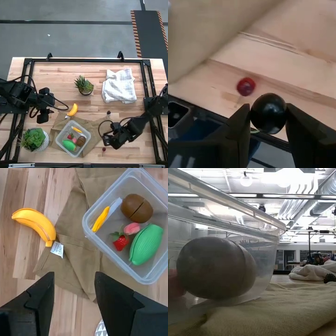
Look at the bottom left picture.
[INFO] the brown kiwi @ (x=136, y=207) alignment move from the gripper's centerline: 135 mm to the right and 39 mm up.
[INFO] tip-to-yellow banana @ (x=37, y=223) offset: 60 mm to the left, 10 mm up and 193 mm forward.
[INFO] the red strawberry @ (x=120, y=242) forward separation from fingertips along the approach axis: 199 mm.
[INFO] the red strawberry @ (x=120, y=242) lateral side relative to the gripper: Right.
[INFO] end effector to the brown kiwi @ (x=136, y=207) axial: 217 mm.
